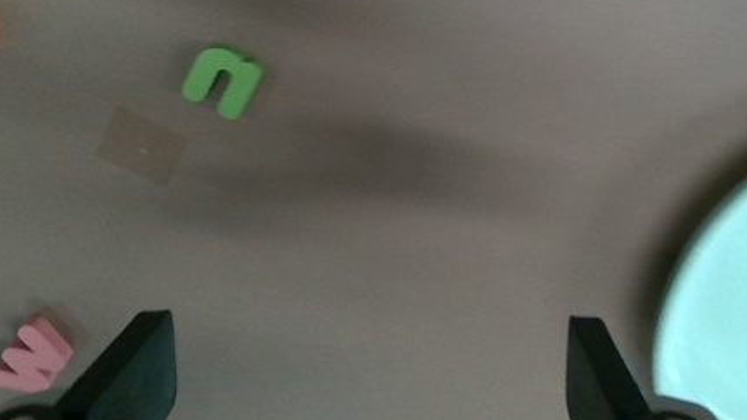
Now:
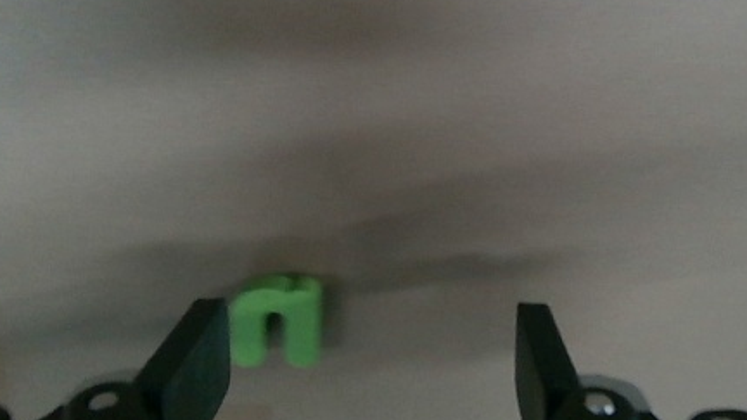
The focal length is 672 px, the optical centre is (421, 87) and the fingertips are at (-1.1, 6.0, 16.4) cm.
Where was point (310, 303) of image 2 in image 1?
[252, 76]
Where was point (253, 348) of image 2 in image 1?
[201, 89]
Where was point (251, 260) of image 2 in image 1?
[225, 30]
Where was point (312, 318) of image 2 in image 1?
[248, 87]
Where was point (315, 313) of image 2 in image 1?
[251, 86]
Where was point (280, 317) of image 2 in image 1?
[228, 74]
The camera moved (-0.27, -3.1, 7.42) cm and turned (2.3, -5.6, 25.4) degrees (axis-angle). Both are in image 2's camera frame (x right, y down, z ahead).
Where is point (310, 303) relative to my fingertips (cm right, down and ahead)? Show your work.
Match in image 1: (252, 76)
Lens distortion: small
With the camera's turn undone = (252, 76) rotated by (-2.3, 5.6, -25.4) degrees = (335, 160)
Parallax in y = 160 − 303 = -143 px
Pixels from centre = 160 − 87 = 73 px
Depth = (focal length × move down − pixels from centre × move ahead) ÷ parallax = (672 × (-3.1) − 73 × 7.42) ÷ (-143) = (-2083.2 − 541.66) ÷ (-143) = -2624.86 ÷ (-143) = 18.4 cm
Right of the camera = (x − centre x) × depth ÷ focal length = (310 − 421) × 18.4 ÷ 672 = -3.0 cm
Down from the camera = (y − centre y) × depth ÷ focal length = (303 − 87) × 18.4 ÷ 672 = 5.9 cm
From the fingertips = (right, down, depth) − fingertips = (-3.0, 5.9, 18.4) − (-1.1, 6.0, 16.4) = (-1.9, -0.1, 2.0) cm
Between the fingers? no
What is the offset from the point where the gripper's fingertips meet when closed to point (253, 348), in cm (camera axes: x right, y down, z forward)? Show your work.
Match in image 1: (201, 89)
Lens distortion: small
With the camera's turn undone = (201, 89) rotated by (-2.3, 5.6, -25.4) degrees = (296, 193)
Parallax in y = 193 − 348 = -155 px
Pixels from centre = 193 − 87 = 106 px
Depth = (focal length × move down − pixels from centre × move ahead) ÷ parallax = (672 × (-3.1) − 106 × 7.42) ÷ (-155) = (-2083.2 − 786.52) ÷ (-155) = -2869.72 ÷ (-155) = 18.5 cm
Right of the camera = (x − centre x) × depth ÷ focal length = (253 − 421) × 18.5 ÷ 672 = -4.6 cm
Down from the camera = (y − centre y) × depth ÷ focal length = (348 − 87) × 18.5 ÷ 672 = 7.2 cm
From the fingertips = (right, down, depth) − fingertips = (-4.6, 7.2, 18.5) − (-1.1, 6.0, 16.4) = (-3.5, 1.2, 2.1) cm
Between the fingers? no
